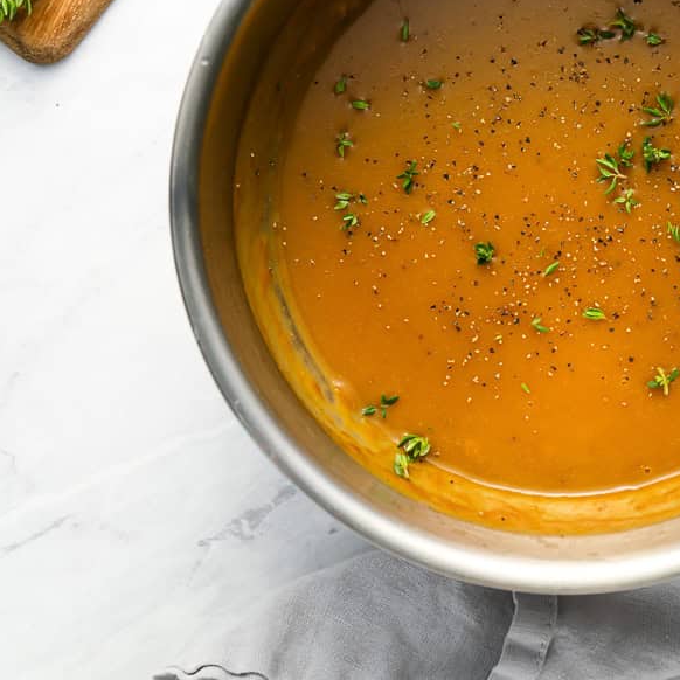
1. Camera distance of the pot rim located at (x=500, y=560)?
That's 39.4 centimetres.
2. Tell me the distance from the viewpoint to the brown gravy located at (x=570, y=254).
Estimated at 42.7 centimetres.
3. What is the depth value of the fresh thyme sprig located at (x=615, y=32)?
I'd say 42.8 centimetres.
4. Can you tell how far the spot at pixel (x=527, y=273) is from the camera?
42.7 centimetres from the camera.
